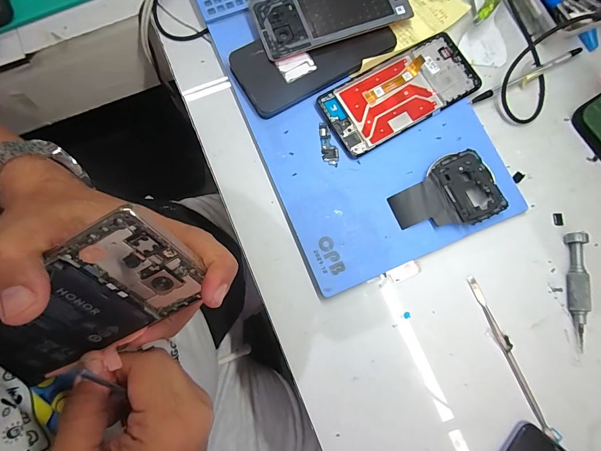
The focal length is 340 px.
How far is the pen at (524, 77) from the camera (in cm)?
36.4
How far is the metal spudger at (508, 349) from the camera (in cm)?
31.5
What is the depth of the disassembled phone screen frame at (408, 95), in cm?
35.6
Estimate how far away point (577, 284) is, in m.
0.32
